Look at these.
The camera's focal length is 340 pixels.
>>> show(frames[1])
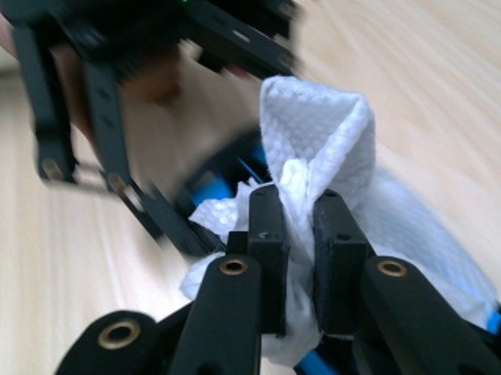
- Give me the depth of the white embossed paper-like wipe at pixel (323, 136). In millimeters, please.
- 103 millimeters
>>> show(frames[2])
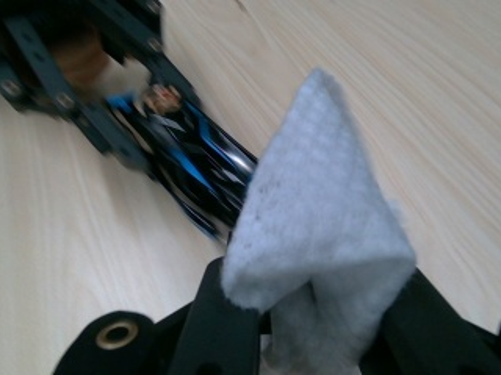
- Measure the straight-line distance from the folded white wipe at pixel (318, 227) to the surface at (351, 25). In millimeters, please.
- 297 millimeters
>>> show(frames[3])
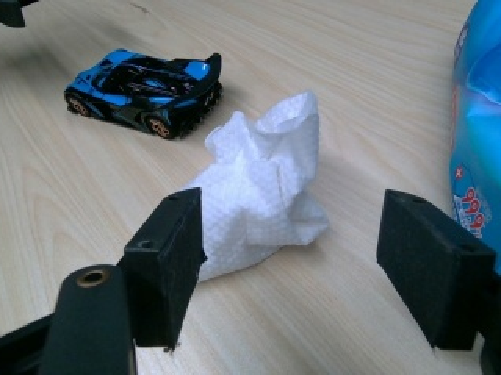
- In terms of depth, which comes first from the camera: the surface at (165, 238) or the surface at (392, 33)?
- The surface at (165, 238)
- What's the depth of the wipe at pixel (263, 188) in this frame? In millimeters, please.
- 154 millimeters
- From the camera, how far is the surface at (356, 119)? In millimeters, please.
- 234 millimeters
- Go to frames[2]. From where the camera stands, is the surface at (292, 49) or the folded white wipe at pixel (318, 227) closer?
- The folded white wipe at pixel (318, 227)
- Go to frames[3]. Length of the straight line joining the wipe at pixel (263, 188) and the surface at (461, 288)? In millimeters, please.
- 96 millimeters
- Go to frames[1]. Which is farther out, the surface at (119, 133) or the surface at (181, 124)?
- The surface at (181, 124)
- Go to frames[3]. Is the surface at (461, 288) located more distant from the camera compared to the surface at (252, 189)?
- No
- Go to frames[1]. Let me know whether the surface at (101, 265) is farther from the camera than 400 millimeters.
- No
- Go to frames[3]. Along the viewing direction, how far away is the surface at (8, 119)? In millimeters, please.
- 312 millimeters
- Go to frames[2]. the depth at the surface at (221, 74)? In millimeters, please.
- 277 millimeters
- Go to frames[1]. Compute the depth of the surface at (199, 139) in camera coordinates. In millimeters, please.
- 196 millimeters
